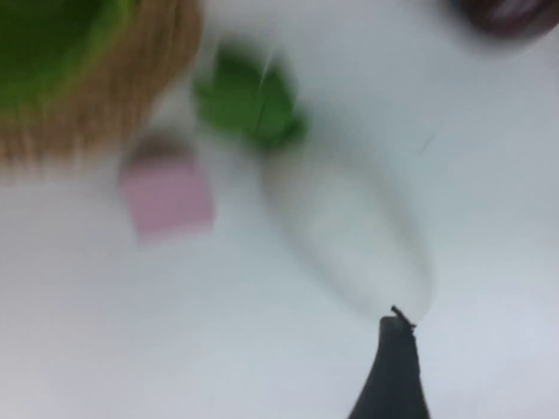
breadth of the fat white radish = 60 mm
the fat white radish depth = 316 mm
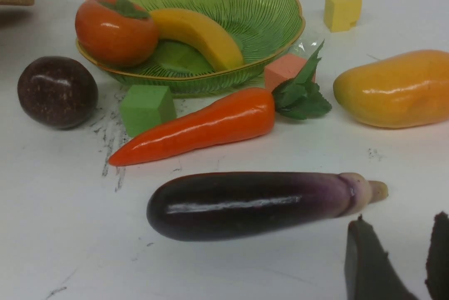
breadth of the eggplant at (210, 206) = 40 mm
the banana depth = 418 mm
